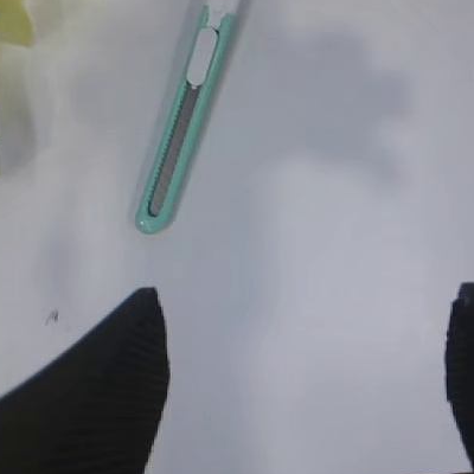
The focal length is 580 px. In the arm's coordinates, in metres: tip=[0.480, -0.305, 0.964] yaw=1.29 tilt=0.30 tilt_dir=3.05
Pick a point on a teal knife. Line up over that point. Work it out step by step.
Teal knife: at (189, 109)
Going straight down, the gripper lands at: (316, 186)
Gap right in the image ~ -0.062 m
Gap up in the image ~ 0.038 m
Image right, in the arm's axes = (cos(yaw), sin(yaw)) = (cos(1.29), sin(1.29)) = (0.277, 0.961)
Image up, in the arm's axes = (-sin(yaw), cos(yaw)) = (-0.961, 0.277)
Move = gap right * image right + gap up * image up = -0.062 * (0.277, 0.961) + 0.038 * (-0.961, 0.277) = (-0.054, -0.049) m
Target = tip + move = (0.480, -0.305) + (-0.054, -0.049) = (0.426, -0.354) m
Distance to move = sqrt((-0.054)**2 + (-0.049)**2) = 0.073 m
Lined up to begin with (within 0.02 m)? 0.073 >= 0.02, so no
